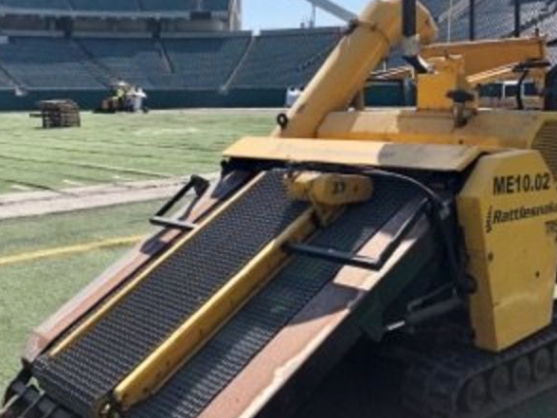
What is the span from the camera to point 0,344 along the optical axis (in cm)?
547

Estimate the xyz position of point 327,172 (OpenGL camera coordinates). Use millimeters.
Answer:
(277, 210, -4505)

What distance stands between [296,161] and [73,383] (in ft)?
6.29

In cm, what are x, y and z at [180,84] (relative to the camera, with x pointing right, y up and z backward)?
(-703, 890, -5434)

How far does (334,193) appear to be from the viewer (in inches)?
171

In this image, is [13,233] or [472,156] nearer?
[472,156]

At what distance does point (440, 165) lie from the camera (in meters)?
4.29

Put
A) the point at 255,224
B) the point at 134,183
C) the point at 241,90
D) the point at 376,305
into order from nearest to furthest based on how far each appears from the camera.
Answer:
the point at 376,305 → the point at 255,224 → the point at 134,183 → the point at 241,90

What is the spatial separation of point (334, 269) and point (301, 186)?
0.60 meters

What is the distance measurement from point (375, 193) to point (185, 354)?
4.77 ft

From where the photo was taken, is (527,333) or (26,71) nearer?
(527,333)

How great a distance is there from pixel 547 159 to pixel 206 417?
2.77 m

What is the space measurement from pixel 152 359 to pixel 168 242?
3.96 feet

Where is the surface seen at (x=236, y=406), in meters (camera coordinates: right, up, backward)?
(-0.19, -0.86, -3.39)

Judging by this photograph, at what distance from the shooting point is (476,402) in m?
4.36

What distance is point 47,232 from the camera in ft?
30.3

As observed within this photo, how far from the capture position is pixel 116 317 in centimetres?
419

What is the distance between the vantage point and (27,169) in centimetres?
1527

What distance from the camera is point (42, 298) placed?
6.63 metres

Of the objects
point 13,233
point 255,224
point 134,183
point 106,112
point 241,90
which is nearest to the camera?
point 255,224

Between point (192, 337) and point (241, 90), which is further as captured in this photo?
point (241, 90)

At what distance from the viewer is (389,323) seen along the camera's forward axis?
14.2ft

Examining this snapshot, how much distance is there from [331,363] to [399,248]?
70 centimetres
